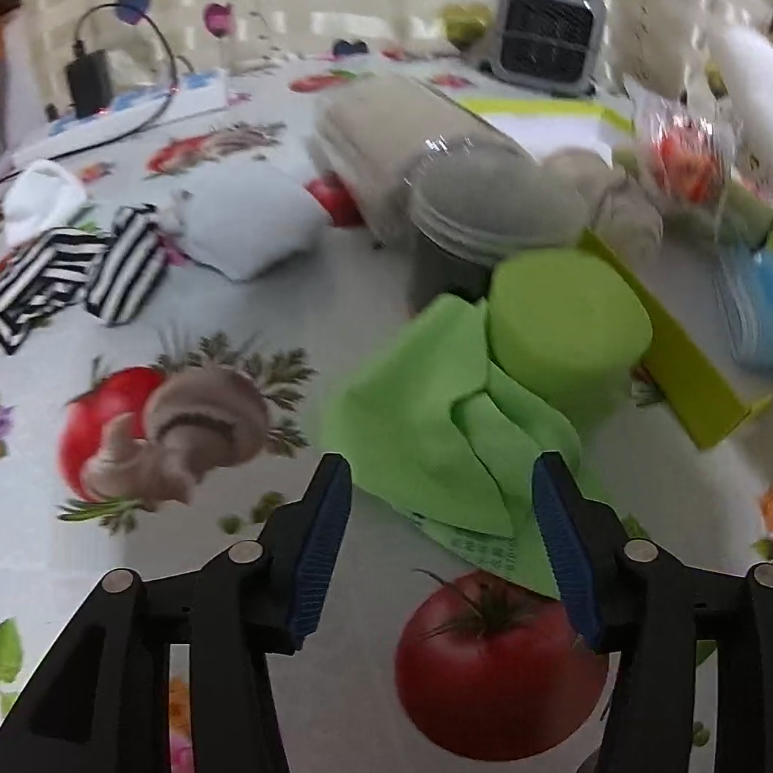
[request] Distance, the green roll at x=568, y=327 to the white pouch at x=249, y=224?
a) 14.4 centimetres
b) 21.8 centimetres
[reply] a
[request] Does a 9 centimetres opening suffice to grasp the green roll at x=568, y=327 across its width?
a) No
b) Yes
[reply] b
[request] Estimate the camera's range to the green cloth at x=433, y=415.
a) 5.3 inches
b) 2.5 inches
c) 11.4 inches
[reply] a
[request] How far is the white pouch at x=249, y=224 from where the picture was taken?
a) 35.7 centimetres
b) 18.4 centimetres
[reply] b
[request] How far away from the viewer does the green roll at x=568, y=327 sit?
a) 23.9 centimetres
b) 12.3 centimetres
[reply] b
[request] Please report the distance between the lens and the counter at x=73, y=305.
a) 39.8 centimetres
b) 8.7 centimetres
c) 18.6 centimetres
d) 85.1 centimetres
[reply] c
